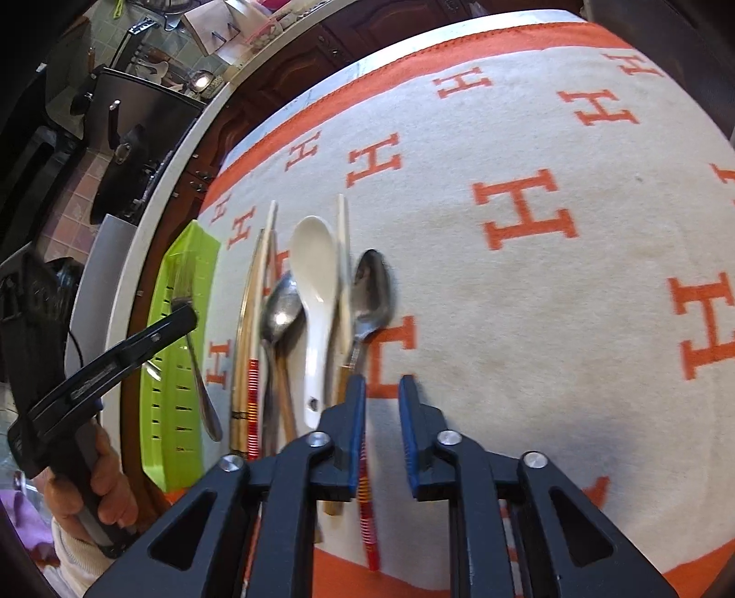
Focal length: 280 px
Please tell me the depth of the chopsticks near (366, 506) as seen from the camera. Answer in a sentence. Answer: From the viewpoint of this photo, the chopsticks near (366, 506) are 12.1 centimetres away.
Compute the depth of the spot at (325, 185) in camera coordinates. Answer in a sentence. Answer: The spot at (325, 185) is at a depth of 21.1 centimetres.
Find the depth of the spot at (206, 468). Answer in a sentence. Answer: The scene depth at the spot at (206, 468) is 20.9 centimetres.
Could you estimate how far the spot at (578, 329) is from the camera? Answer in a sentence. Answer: The depth of the spot at (578, 329) is 9.6 centimetres.
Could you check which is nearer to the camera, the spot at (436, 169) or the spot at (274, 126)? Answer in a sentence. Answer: Between the spot at (436, 169) and the spot at (274, 126), the lens is nearest to the spot at (436, 169).
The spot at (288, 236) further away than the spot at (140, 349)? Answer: yes
